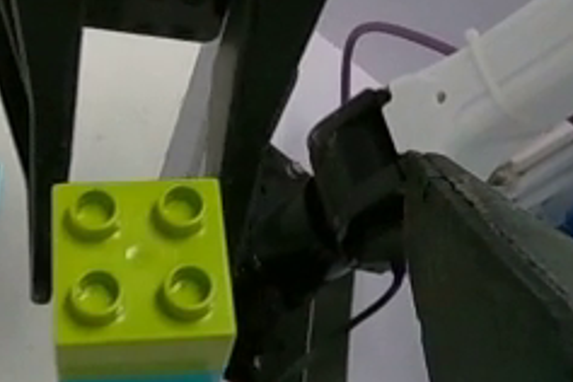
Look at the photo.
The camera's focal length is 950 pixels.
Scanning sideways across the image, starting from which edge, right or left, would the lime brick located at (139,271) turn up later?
Right.
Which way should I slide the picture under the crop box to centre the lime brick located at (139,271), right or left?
Right.
